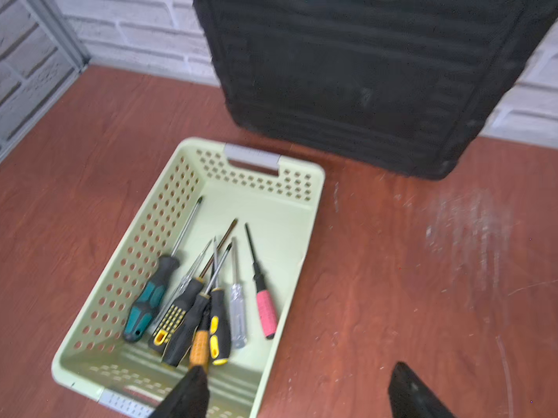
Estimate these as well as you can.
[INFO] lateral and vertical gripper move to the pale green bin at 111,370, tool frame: 222 millimeters left / 179 millimeters down
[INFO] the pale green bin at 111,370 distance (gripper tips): 317 millimeters
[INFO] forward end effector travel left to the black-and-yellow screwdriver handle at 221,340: 168 millimeters
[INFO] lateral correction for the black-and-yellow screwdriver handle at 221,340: Left
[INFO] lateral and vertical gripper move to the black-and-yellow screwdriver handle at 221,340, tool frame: 103 millimeters left / 167 millimeters down
